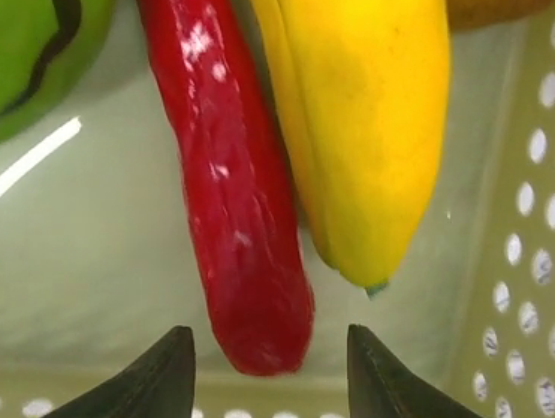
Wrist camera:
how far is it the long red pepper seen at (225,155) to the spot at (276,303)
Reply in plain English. Roughly 3.9 centimeters in a straight line.
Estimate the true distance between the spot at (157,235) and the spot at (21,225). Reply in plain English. About 4.0 centimeters.
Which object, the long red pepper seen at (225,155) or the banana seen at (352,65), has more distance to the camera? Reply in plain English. The long red pepper is the more distant one.
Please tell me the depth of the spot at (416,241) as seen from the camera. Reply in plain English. I'd say 18.3 centimeters.
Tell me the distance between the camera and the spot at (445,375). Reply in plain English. Close to 19.5 centimeters.
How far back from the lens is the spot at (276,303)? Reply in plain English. Around 14.9 centimeters.
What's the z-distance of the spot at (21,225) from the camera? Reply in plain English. That's 17.5 centimeters.
